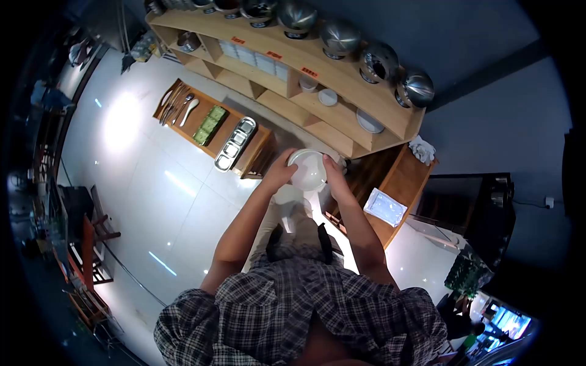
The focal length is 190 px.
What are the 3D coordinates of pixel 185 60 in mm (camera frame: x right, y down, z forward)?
(-1078, -1178, 1394)

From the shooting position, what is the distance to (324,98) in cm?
102.6

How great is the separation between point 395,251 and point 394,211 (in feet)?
4.80

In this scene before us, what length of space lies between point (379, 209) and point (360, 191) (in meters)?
0.25

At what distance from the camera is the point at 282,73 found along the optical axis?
38.34 inches

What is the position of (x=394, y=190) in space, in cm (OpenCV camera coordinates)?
(52.5, 7.1, 86.2)

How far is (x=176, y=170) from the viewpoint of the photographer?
5.468ft

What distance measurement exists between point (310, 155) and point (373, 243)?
0.944 ft

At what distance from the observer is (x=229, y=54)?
100.4 centimetres

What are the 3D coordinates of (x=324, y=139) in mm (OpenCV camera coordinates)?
(254, -297, 1459)

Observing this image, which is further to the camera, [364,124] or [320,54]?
[364,124]

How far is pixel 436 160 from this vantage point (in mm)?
861

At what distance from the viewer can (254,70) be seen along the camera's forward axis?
1046 mm

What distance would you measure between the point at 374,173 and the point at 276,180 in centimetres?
83.3

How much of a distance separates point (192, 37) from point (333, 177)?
141.6 centimetres

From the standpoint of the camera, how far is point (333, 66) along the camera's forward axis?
0.69m

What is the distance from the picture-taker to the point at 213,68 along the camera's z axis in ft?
4.32

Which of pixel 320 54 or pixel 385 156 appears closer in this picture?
pixel 320 54

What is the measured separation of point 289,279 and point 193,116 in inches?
34.39

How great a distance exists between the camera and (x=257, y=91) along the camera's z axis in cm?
136.2
